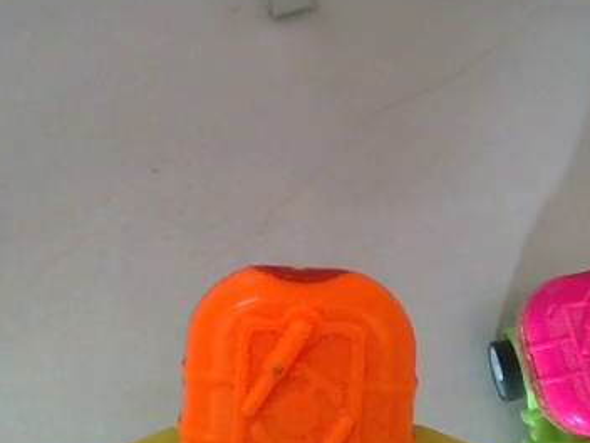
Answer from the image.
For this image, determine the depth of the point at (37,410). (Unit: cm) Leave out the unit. 15.4
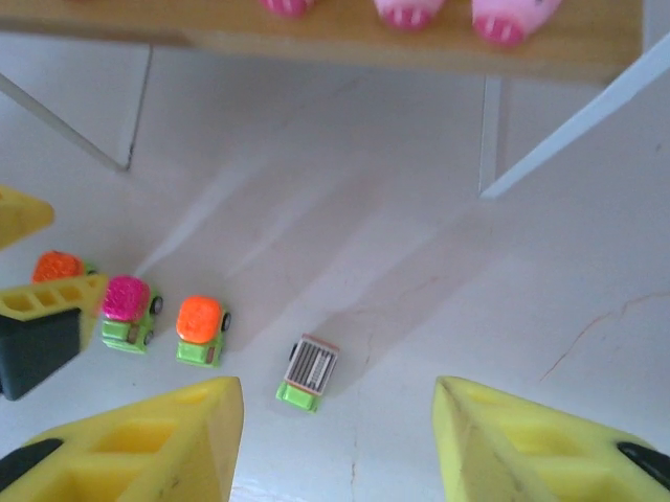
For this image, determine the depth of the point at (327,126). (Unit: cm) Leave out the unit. 32.1
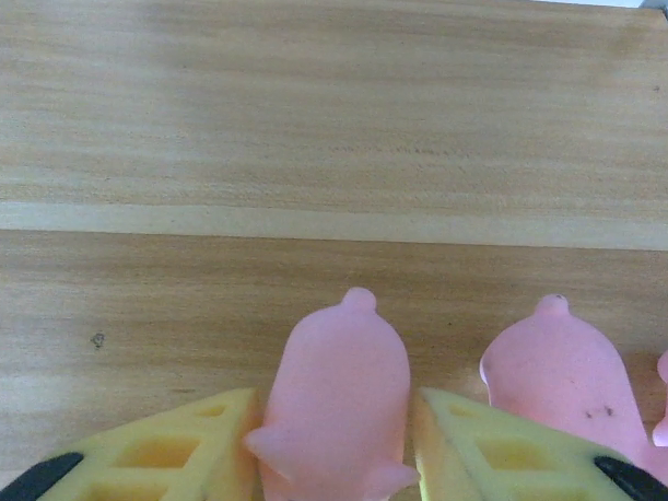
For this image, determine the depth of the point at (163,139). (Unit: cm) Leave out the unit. 13.7
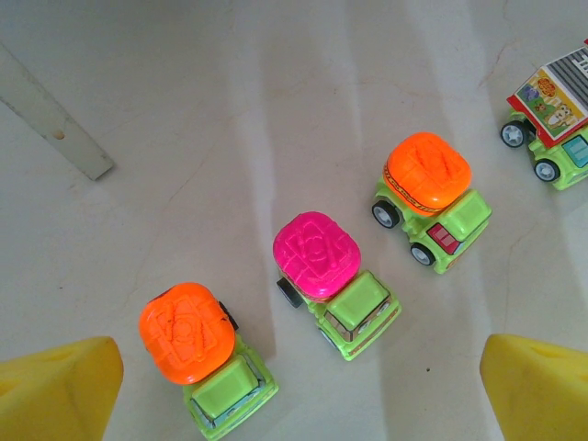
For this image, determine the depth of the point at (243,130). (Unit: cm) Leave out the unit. 17.6
